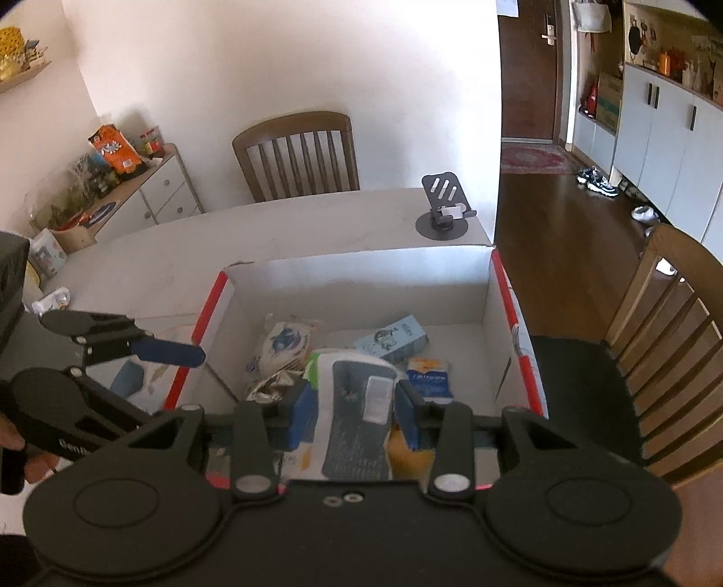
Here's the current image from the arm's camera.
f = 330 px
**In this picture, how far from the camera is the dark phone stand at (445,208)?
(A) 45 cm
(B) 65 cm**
A

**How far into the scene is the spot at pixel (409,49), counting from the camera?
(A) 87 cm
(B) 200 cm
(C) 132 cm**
A

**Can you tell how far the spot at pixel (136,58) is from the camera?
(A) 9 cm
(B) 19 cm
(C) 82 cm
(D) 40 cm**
C

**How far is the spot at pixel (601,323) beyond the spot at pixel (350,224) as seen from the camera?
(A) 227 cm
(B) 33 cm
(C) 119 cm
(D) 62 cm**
D

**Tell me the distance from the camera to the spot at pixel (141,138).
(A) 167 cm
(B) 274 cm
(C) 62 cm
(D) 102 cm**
D

